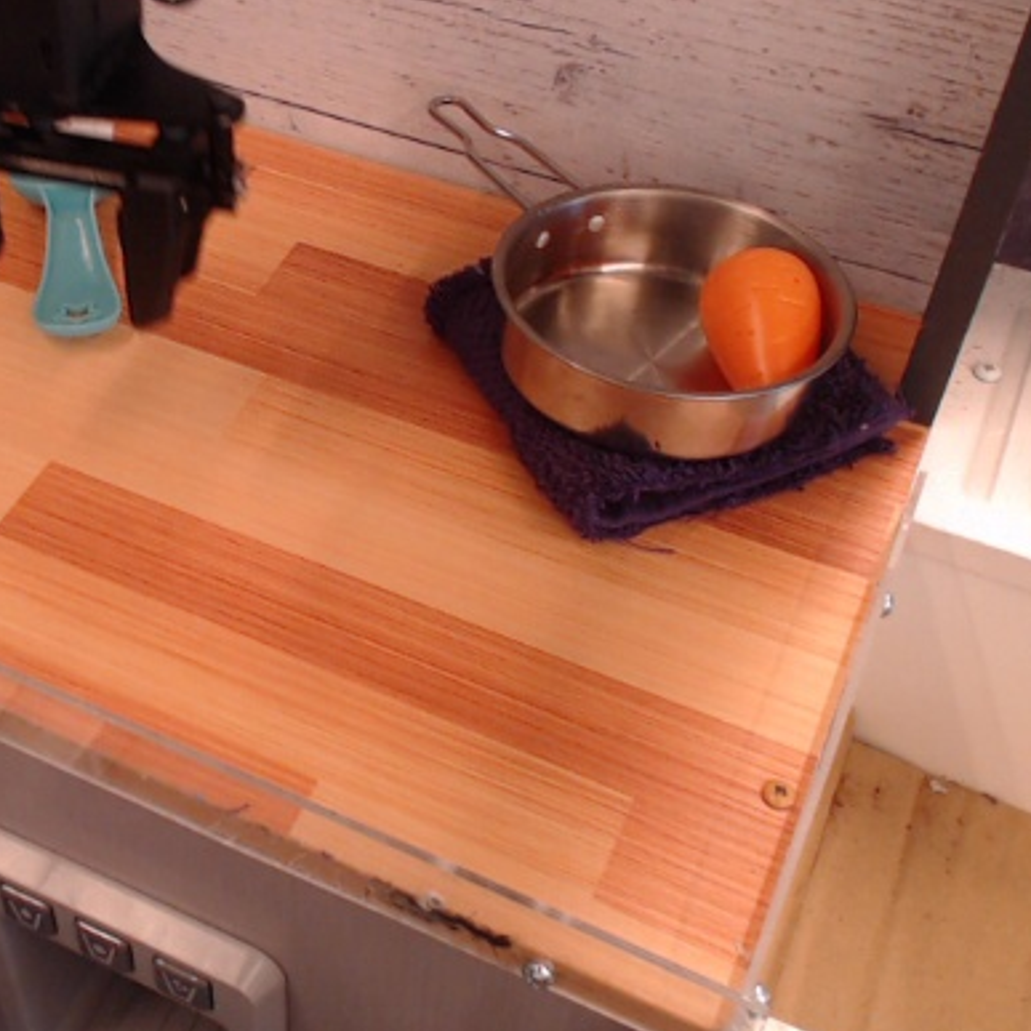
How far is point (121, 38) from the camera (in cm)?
39.8
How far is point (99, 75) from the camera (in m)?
0.387
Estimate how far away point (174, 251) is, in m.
0.397
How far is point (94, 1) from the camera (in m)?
0.377
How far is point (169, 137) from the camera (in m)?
0.387
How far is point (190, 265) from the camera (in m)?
0.428
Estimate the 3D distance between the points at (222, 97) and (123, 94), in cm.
2.3
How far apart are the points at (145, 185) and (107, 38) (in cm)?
3.8
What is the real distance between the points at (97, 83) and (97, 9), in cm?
1.7
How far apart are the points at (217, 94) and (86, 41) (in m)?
0.033
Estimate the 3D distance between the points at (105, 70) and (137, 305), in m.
0.060
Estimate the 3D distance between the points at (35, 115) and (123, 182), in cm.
2.6
